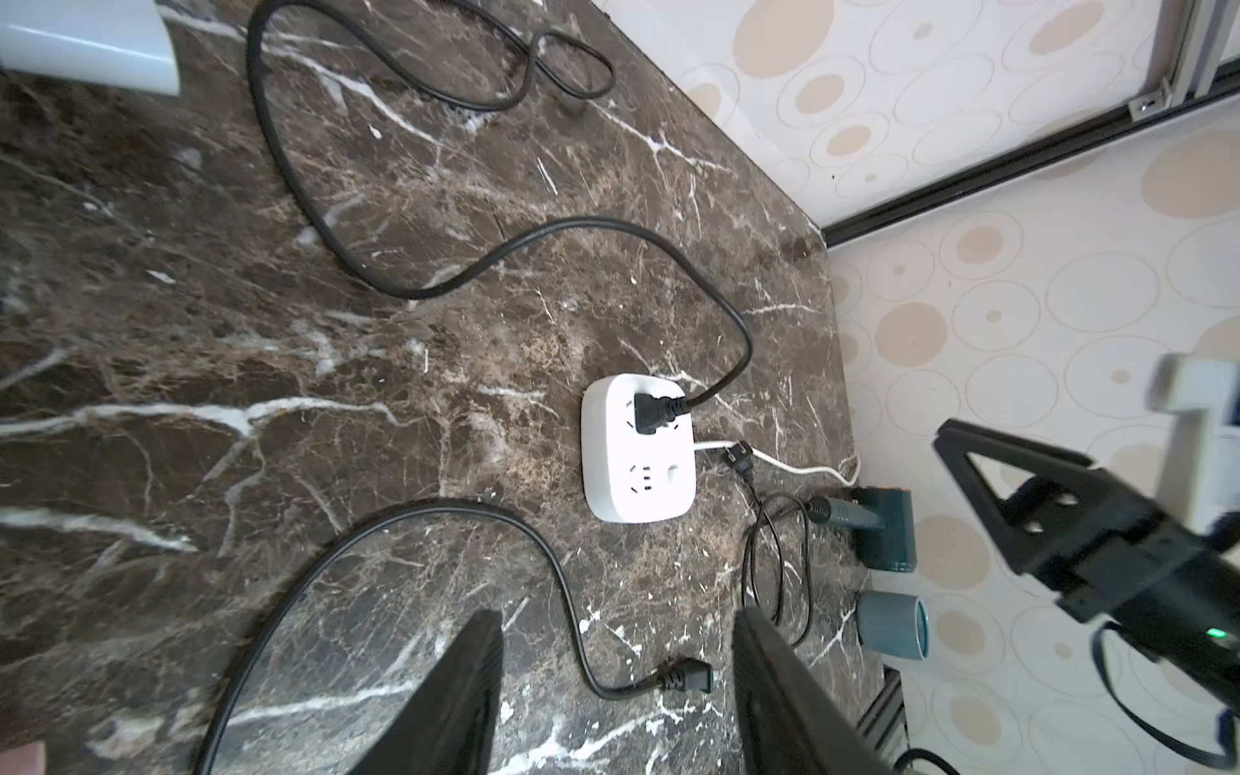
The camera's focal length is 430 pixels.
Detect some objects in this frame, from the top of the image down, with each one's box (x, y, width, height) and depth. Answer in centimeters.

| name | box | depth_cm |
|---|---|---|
| white power strip | [581, 374, 115, 149] | 29.1 |
| black power cable | [741, 482, 73, 166] | 47.4 |
| black power cable | [194, 499, 518, 276] | 32.1 |
| teal cup | [856, 590, 73, 70] | 58.4 |

